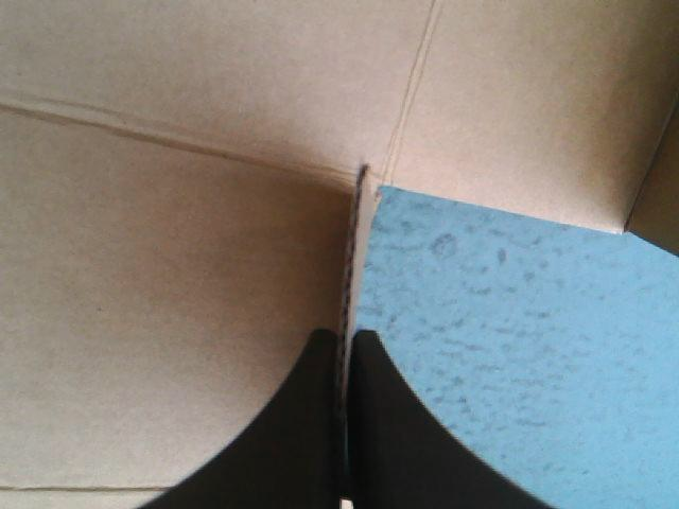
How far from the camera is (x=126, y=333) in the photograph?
0.154 m

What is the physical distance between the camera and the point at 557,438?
227 millimetres

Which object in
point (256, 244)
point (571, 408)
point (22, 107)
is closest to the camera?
point (22, 107)

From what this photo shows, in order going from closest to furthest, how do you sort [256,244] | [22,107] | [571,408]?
[22,107] → [256,244] → [571,408]

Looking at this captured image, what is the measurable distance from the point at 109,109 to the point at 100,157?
0.042 ft

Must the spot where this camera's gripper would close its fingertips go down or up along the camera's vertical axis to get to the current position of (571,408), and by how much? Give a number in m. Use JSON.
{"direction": "down", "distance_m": 0.043}

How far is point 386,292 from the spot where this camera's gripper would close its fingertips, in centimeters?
5.8

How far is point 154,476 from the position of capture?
172mm

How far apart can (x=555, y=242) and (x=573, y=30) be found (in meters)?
0.072

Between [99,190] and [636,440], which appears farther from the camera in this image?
[636,440]

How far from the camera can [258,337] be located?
166mm

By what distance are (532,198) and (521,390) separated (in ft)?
0.269

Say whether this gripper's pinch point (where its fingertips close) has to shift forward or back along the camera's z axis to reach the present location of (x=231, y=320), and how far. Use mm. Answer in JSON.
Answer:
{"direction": "forward", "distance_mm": 40}

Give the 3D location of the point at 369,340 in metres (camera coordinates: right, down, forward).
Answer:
(0.007, 0.024, 0.112)

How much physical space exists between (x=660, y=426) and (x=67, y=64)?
27.8 cm

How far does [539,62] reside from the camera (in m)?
0.163

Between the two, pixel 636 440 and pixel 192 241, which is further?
pixel 636 440

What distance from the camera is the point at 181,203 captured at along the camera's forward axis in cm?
14.7

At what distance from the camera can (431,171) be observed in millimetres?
165

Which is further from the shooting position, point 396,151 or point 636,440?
point 636,440

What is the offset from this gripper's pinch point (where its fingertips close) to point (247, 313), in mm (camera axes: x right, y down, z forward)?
(-29, -6, 40)

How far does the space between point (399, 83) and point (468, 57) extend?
0.023 m

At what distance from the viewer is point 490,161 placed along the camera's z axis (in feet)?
0.555

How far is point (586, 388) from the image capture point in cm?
22.1

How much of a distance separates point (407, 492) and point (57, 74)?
0.123 m

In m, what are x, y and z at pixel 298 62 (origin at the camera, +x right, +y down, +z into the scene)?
(-0.011, -0.046, 0.144)

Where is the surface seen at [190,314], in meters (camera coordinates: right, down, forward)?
(-0.044, 0.025, 0.158)
